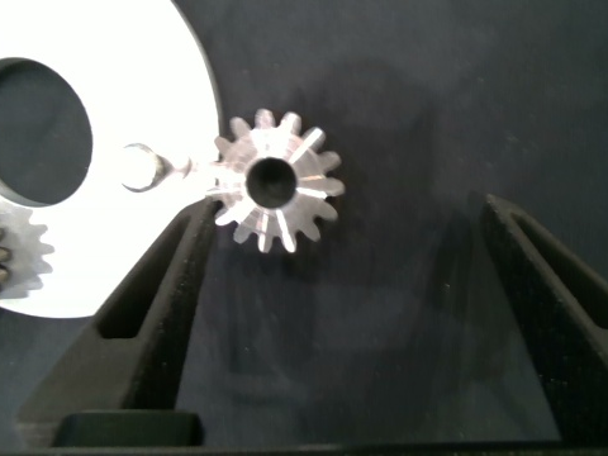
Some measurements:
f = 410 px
camera distance the point at (33, 386) minus the point at (112, 152): 3.7 cm
camera-to-point at (33, 107) distance: 14.9 cm
depth reading for the point at (31, 101): 14.8 cm
camera-to-point at (461, 297) distance: 14.6 cm
the point at (552, 357) camera depth: 8.9 cm
3D dist the point at (461, 297) to the point at (33, 107): 16.8 cm
the point at (32, 77) z distance from camera: 14.6 cm
